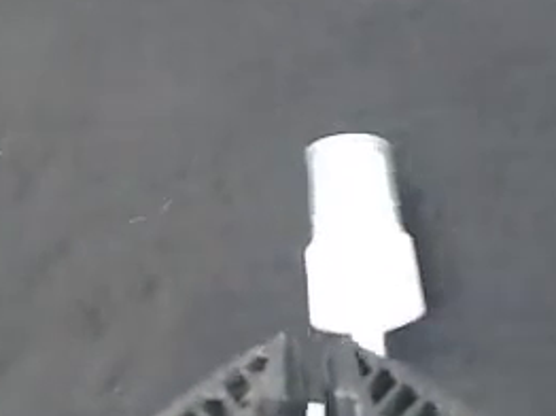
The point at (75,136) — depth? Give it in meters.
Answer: 0.253 meters.
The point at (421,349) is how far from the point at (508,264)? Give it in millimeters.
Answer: 28 millimeters.
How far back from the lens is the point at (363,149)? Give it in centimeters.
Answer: 22.1 centimeters.
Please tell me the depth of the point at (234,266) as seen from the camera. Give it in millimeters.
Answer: 230 millimeters.
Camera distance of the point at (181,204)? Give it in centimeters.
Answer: 24.0 centimeters.
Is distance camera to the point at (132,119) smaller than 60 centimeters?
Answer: Yes.
